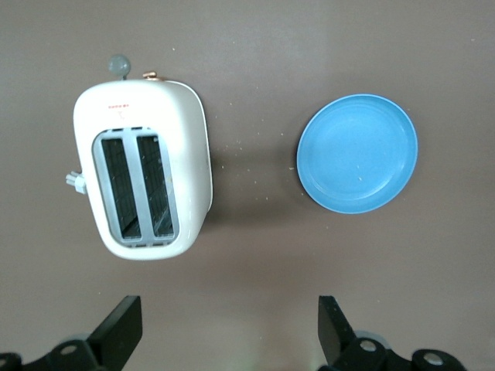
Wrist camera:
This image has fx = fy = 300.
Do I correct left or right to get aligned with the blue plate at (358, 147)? Right.
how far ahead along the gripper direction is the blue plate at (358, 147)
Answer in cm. Roughly 35.1 cm.
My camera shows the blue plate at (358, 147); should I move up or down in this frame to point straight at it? Up.
